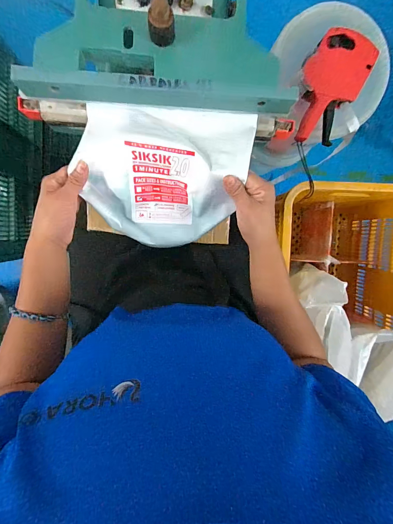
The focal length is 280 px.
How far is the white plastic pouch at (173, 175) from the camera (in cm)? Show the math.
Edges: (67, 171), (248, 171)
True size ≈ 26.6 cm
Size in pixels = 248 - 67 = 181 px
Distance from the camera = focal length × true size / size in pixels = 280 × 26.6 / 181 = 41.1 cm
